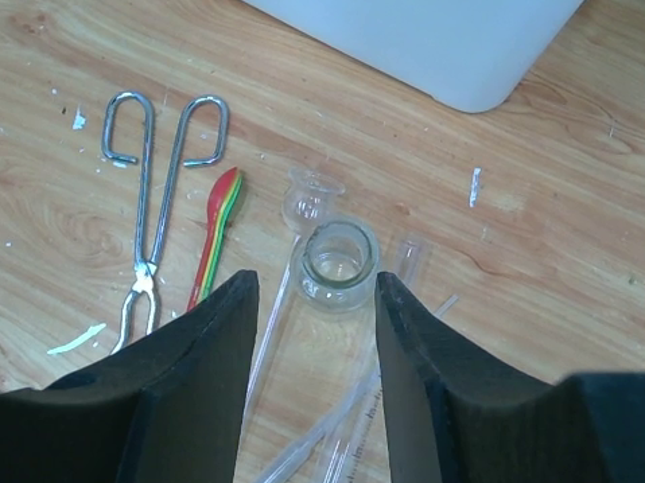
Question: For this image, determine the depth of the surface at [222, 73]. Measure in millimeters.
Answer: Close to 341 millimeters.

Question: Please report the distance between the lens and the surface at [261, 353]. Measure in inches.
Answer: Around 11.7 inches.

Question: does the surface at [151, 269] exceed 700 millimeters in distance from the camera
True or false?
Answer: false

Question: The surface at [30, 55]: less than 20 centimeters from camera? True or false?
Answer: false

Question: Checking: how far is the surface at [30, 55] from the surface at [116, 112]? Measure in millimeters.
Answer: About 75 millimeters apart.

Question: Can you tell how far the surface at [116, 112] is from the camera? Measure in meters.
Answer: The depth is 0.334 meters.

